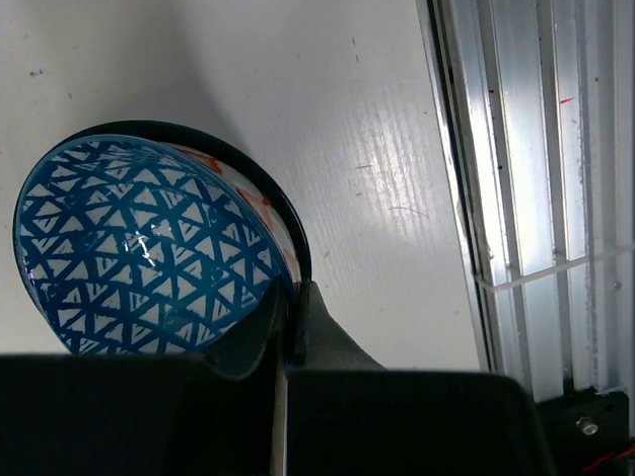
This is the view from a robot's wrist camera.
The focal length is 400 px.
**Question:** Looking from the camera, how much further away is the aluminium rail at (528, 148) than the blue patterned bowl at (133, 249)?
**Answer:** 3.7 cm.

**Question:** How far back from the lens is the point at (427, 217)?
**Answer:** 22.2 cm.

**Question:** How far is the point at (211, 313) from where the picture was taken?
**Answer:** 18.3 cm.

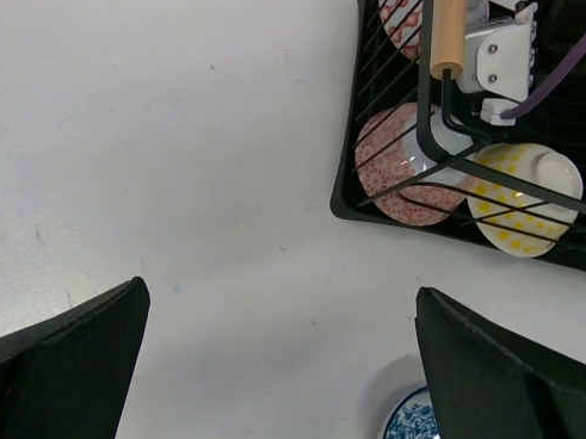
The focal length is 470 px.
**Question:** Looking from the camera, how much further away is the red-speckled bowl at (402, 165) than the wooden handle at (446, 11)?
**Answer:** 12.1 cm.

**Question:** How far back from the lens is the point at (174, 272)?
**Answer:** 41.2 cm.

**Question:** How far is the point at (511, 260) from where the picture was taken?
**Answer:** 52.4 cm.

